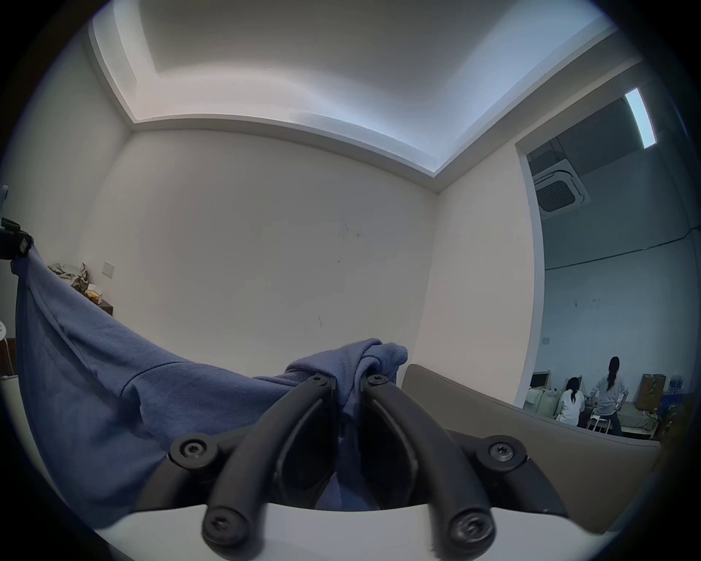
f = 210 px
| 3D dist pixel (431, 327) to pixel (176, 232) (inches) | 72.6 |
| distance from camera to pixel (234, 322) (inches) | 43.9 |
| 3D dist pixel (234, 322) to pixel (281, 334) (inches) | 11.9 |
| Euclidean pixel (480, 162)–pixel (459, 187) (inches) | 10.0 |
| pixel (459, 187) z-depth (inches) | 50.9 |
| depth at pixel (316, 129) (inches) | 48.1 |
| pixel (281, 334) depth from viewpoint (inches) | 46.4 |
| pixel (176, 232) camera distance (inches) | 42.0 |
